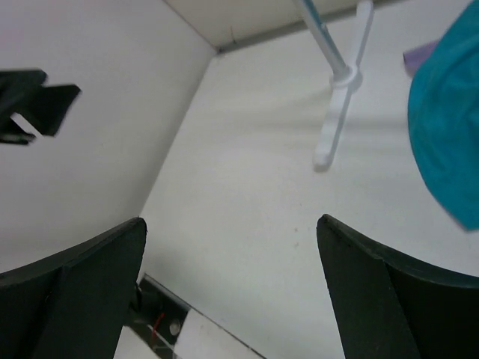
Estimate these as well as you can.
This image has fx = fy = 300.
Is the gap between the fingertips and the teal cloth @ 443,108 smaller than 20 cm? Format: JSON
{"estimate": false}
